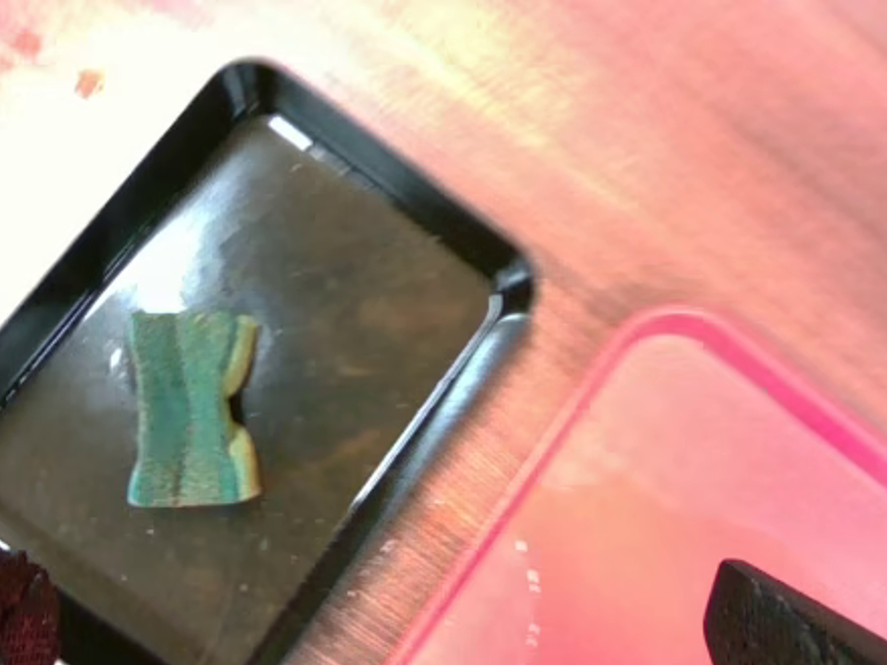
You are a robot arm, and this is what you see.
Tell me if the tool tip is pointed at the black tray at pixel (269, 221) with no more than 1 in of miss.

Nope.

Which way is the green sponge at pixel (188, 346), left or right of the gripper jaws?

left

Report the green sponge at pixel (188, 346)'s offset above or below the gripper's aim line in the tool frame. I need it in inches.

down by 2

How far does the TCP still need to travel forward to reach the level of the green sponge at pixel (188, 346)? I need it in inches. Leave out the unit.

8

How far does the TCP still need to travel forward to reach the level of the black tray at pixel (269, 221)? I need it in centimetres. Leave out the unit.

27

